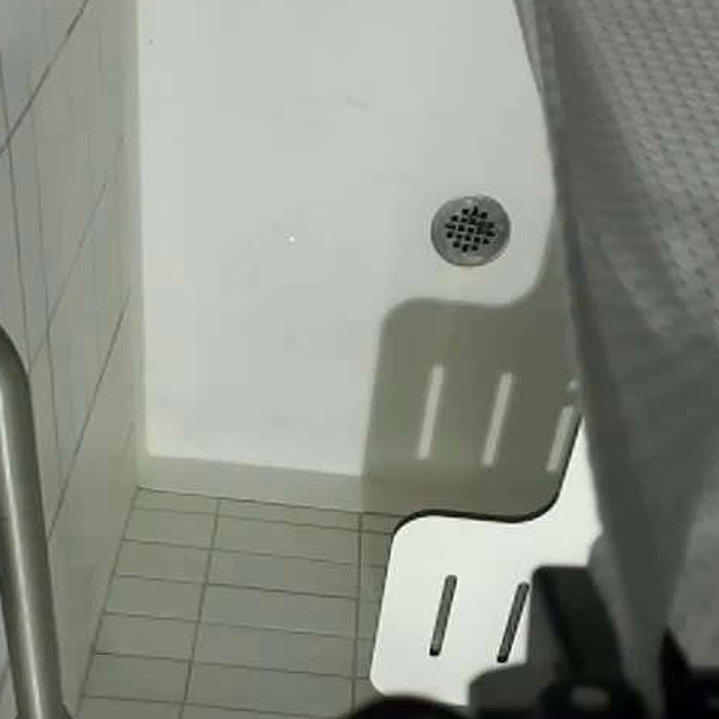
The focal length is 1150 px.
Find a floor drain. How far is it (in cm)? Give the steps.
Position in the image: (471, 222)
Endpoints: (430, 230), (509, 230)
Size in pixels = 509 - 430 = 79 px
True size ≈ 11.3 cm
Distance from the camera = focal length * true size / size in pixels = 1150 * 11.3 / 79 = 164.5 cm
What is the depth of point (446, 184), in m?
1.605
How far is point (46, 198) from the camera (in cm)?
109.3
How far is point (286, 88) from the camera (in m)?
1.516
